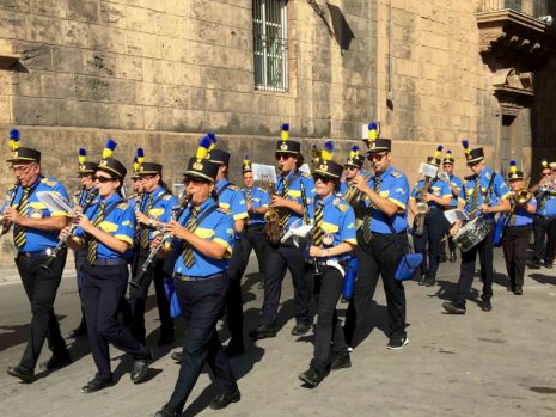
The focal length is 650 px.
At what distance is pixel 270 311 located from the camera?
7.30 metres

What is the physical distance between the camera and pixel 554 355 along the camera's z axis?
6302 mm

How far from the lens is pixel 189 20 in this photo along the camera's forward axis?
15.1 m

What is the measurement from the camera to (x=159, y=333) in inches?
291

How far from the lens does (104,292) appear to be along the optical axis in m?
5.27

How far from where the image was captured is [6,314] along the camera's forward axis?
841 cm

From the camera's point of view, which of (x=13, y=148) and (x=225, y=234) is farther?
(x=13, y=148)

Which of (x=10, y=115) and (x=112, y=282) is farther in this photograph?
(x=10, y=115)

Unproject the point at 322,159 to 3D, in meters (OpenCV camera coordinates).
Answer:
(0.39, -0.44, 5.88)

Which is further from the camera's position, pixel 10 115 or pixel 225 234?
pixel 10 115

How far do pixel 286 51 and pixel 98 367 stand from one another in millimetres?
13869

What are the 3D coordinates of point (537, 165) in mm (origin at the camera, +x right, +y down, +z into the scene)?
(11167, -1836, 28568)

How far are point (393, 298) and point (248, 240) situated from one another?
7.11 feet

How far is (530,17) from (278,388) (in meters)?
23.1

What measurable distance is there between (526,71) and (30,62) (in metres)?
21.0

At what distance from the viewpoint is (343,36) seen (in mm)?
19181

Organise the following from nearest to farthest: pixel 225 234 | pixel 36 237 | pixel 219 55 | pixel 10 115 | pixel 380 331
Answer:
1. pixel 225 234
2. pixel 36 237
3. pixel 380 331
4. pixel 10 115
5. pixel 219 55

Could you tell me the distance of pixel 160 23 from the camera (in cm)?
1448

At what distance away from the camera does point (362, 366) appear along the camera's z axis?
600 centimetres

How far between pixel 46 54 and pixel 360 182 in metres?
8.85

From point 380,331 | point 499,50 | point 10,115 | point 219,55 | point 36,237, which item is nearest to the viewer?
point 36,237

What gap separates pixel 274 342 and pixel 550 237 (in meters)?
8.01

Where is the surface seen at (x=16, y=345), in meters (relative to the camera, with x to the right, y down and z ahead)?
(-2.82, 1.48, 6.91)
